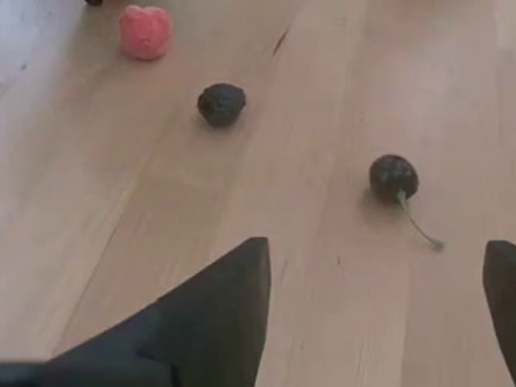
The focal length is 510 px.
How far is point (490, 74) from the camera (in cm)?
33.4
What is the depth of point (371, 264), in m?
0.241
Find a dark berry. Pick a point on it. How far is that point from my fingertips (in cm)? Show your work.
Where the fingertips would meet: at (377, 275), depth ≈ 10.9 cm
Dark berry: at (222, 99), depth ≈ 27.1 cm
Forward = object depth - fingertip depth = 27.1 - 10.9 = 16.2 cm
Right of the fingertips ≈ -6.8 cm
Down from the fingertips ≈ -6.7 cm
Distance = √(forward² + right² + down²) = √(16.2² + (-6.8)² + (-6.7)²) = 18.8 cm
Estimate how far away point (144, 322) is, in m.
0.068
